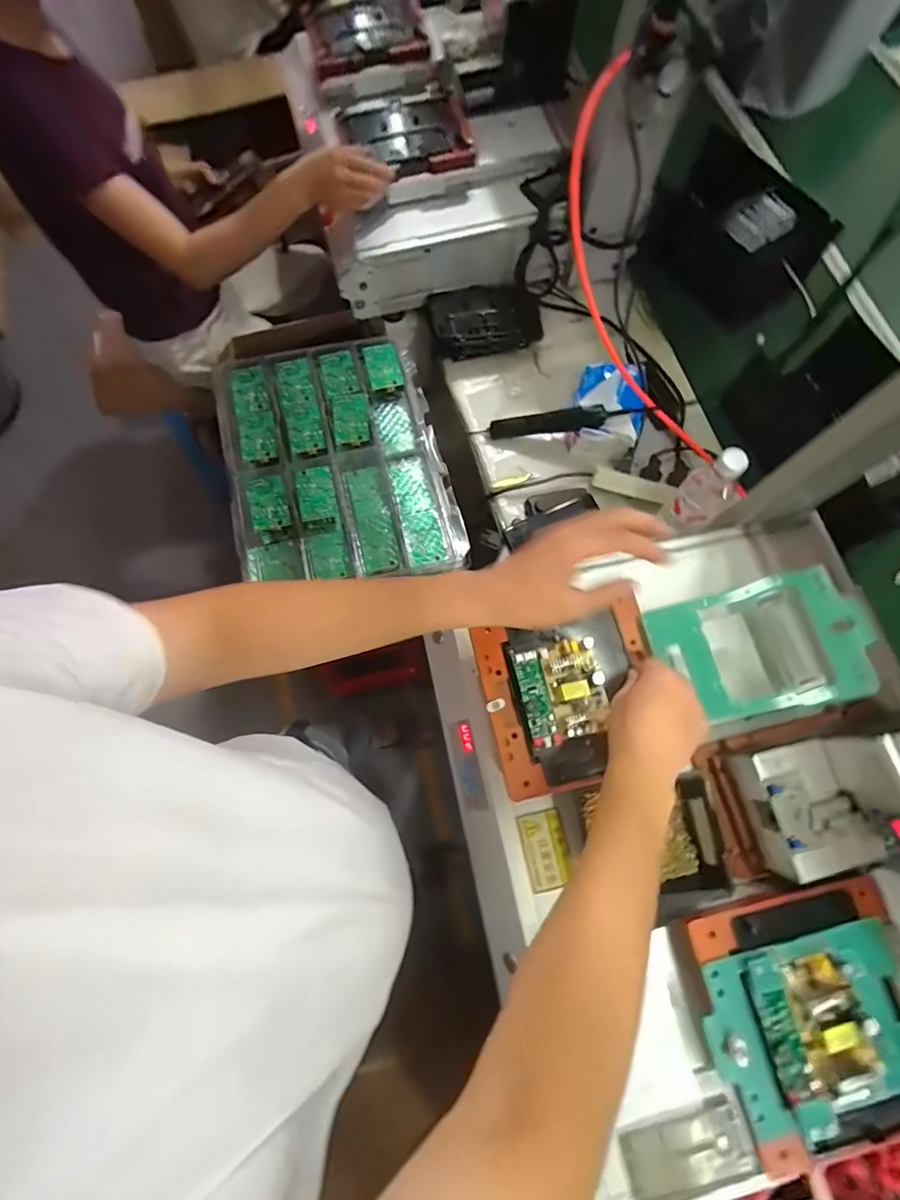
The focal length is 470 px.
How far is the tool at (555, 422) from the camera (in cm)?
83.1
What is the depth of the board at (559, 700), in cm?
51.0
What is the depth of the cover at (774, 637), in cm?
49.7
